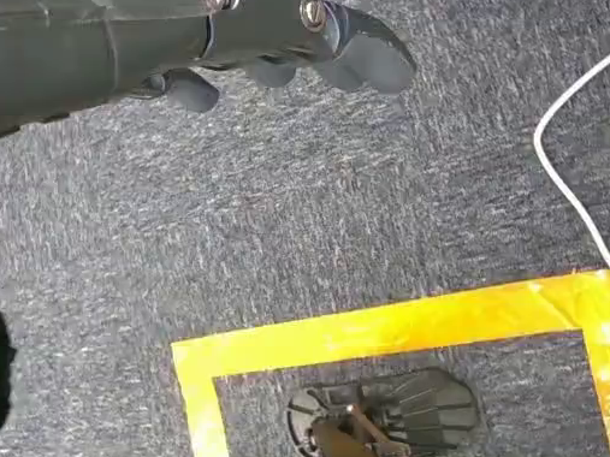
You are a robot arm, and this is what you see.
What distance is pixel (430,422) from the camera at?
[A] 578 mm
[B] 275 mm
A

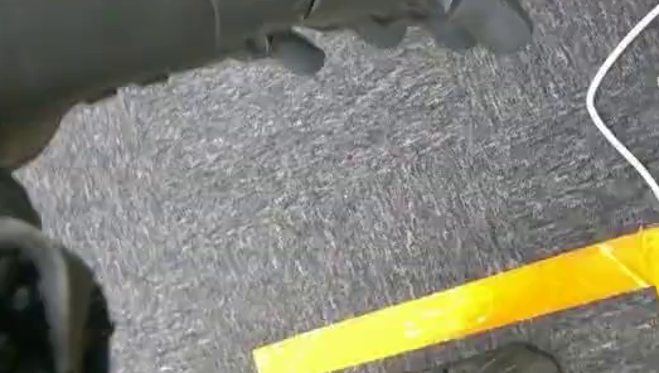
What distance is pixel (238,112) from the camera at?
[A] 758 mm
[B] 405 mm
A

